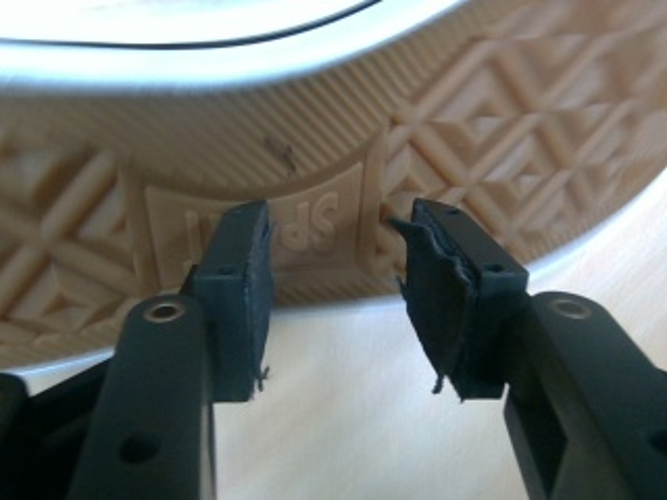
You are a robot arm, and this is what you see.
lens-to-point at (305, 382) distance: 15.5 cm.
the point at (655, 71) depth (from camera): 13.9 cm.
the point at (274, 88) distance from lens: 10.0 cm.
